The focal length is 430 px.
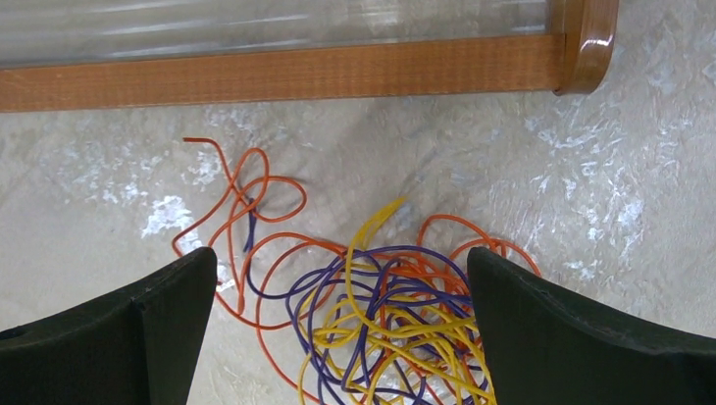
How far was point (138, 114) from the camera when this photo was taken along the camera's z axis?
0.215 meters

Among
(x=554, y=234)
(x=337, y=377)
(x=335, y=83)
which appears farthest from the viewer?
(x=337, y=377)

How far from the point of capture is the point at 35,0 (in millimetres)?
207

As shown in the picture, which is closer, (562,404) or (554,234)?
(562,404)

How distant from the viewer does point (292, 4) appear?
0.627 ft

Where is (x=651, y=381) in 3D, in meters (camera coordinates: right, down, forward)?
(0.042, 0.026, 0.061)

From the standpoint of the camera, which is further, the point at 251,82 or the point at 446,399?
the point at 446,399

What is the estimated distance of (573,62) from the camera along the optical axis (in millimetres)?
149

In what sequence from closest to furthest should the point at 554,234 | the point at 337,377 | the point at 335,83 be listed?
the point at 335,83 → the point at 554,234 → the point at 337,377

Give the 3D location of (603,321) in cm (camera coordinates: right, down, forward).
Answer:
(4.8, 2.3, 8.3)

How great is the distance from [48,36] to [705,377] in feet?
0.902

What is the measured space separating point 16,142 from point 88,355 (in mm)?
220

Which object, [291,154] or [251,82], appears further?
[291,154]

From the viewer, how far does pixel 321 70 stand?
173mm

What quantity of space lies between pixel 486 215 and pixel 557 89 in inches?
2.44

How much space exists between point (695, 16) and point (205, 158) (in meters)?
0.220

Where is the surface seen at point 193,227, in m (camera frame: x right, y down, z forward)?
(-0.087, 0.013, 0.222)

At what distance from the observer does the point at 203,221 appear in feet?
0.724

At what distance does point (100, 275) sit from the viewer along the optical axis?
0.238 m

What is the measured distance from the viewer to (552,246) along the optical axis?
19.6cm

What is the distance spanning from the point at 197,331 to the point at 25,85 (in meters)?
0.159

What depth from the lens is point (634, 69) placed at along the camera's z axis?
0.177 metres

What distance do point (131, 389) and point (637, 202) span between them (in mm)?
200
